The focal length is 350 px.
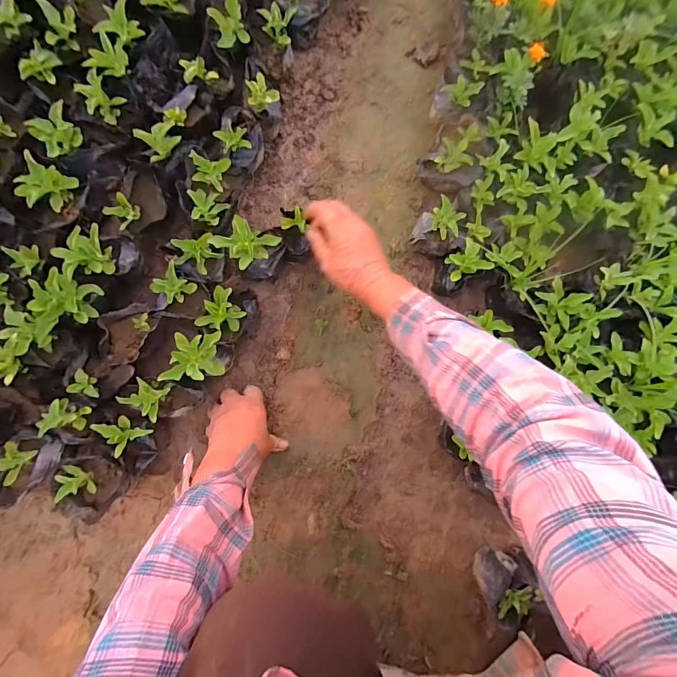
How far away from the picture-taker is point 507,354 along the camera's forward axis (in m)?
0.314

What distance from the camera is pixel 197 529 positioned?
1.039 feet

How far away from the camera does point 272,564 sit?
0.508 meters

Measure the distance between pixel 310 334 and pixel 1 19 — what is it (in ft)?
1.853

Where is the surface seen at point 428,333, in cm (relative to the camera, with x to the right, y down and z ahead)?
(9.2, -0.5, 35.4)

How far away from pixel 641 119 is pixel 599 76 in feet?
0.318

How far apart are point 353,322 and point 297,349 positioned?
97 millimetres

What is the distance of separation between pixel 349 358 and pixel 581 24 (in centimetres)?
65.4

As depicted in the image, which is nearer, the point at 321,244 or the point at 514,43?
the point at 321,244

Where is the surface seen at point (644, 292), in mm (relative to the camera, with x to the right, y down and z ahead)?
(483, -73, 547)

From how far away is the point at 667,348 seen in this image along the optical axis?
0.527 meters

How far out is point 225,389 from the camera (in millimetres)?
521

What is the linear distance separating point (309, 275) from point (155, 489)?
38.7cm

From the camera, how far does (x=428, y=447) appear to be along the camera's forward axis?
0.560 m

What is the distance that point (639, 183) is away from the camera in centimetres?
55.1

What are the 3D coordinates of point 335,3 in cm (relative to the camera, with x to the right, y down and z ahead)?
(-0.5, -56.1, 58.1)

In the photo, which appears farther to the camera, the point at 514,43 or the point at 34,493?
the point at 514,43

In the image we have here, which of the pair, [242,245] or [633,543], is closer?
[633,543]

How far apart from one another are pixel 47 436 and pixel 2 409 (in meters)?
0.086

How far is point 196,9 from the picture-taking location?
48.9 cm

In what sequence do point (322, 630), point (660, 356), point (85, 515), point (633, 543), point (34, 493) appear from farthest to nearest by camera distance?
point (660, 356)
point (34, 493)
point (85, 515)
point (322, 630)
point (633, 543)

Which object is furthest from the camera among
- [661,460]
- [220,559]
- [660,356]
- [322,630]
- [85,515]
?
[661,460]

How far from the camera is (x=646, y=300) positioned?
21.33 inches
